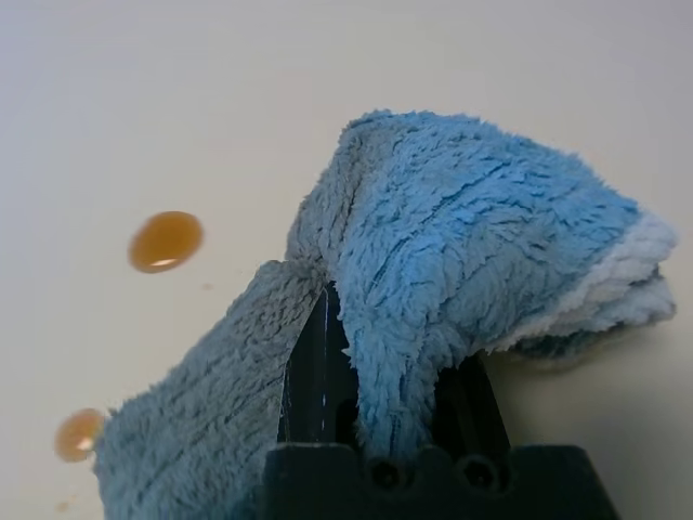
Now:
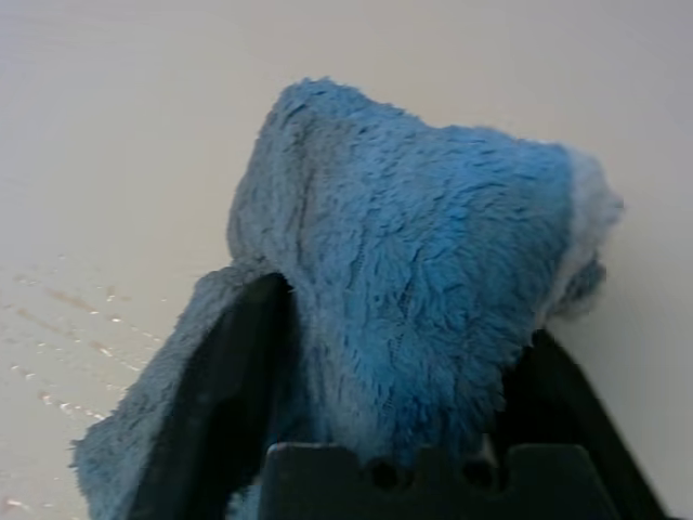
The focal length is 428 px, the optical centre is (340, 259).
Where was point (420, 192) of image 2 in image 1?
moved
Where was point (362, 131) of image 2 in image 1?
moved
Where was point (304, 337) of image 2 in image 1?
moved
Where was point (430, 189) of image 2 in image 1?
moved
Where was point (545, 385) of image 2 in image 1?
on the gripper
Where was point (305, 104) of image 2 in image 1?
moved
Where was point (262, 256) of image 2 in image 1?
moved
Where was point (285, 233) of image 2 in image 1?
moved
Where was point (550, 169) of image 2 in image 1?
moved
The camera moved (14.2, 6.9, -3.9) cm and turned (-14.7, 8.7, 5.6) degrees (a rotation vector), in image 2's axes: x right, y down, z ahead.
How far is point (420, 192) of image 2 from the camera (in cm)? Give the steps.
In image 1: it moved, so can't triangulate
Depth: about 8.5 cm
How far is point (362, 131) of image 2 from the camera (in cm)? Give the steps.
In image 1: it moved, so can't triangulate
Depth: about 10.1 cm
